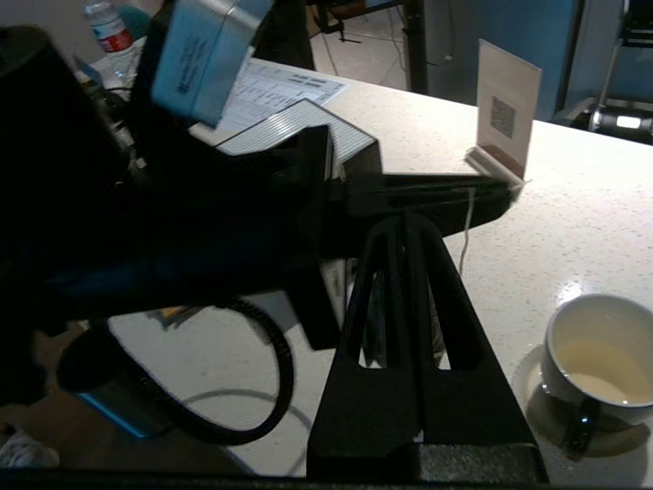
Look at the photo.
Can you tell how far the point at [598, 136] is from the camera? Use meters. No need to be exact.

0.59m

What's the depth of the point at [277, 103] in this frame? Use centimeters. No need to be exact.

84cm

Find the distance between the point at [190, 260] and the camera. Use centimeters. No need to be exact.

18cm

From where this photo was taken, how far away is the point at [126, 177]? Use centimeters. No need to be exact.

19cm

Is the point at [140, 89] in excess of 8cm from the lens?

yes

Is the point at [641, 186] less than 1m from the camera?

yes

